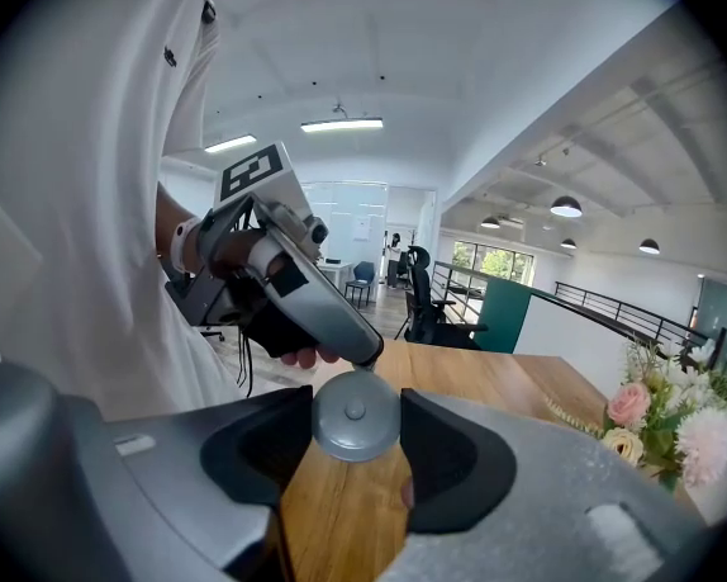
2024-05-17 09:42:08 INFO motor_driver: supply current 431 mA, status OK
Estimate how far from the lens pixel (381,181) is. In m, please. Use a full sentence.
Measured from the camera, pixel (381,181) is 3.34m away.
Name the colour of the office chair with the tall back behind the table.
Black
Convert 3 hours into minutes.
180 minutes
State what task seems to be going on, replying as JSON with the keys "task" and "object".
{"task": "holding or handling an object with hand-held grippers", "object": "round grey object"}
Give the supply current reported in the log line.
431 mA
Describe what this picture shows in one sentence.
A gripper with black pads holds a round grey object over a wooden table, while a person in white holds another device beside it in a bright office with flowers on the right.
how far between pixel (383,311) and the point at (354,426)
In m, please. Use a full sentence.
Pixel (383,311) and the point at (354,426) sit about 3.29m from each other.
What's nearer the camera in this picture, pixel (304,303) or pixel (293,152)? Use a full sentence.
The nearer to the camera, of pixel (304,303) and pixel (293,152), is pixel (304,303).
I want to know how far the point at (354,426) is from the camera. In m, please. Use a full sentence.
The point at (354,426) is at a depth of 0.08m.
